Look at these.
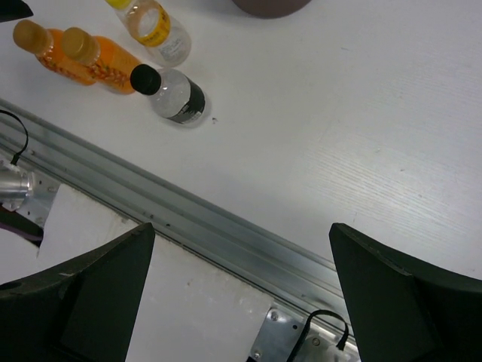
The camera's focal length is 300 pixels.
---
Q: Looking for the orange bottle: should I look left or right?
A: left
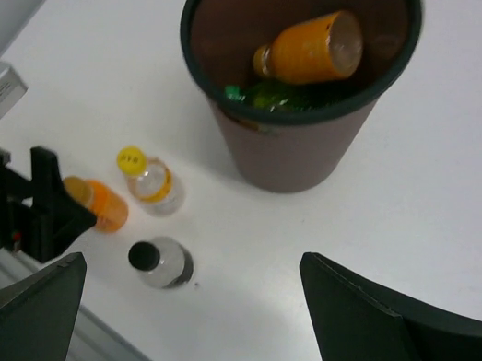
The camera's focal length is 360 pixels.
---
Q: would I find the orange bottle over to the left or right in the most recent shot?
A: left
